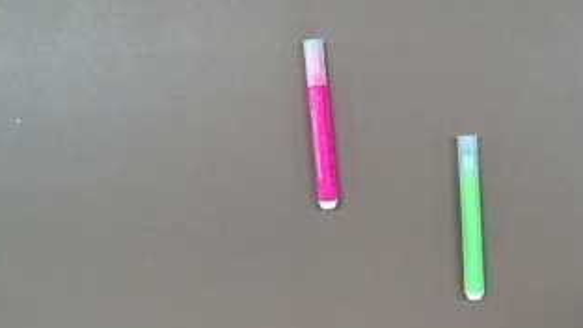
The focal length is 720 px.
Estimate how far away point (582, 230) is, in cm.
58.4
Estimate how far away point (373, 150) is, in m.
0.580
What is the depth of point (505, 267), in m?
0.590
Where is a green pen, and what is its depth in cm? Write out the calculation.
Position in the image: (468, 217)
Endpoints: (467, 137), (475, 299)
Size in the image = √((475 − 467)² + (299 − 137)²) = 162 px
Physical size ≈ 13.1 cm
Distance = focal length × physical size / size in the image = 720 × 13.1 / 162 = 58.2 cm
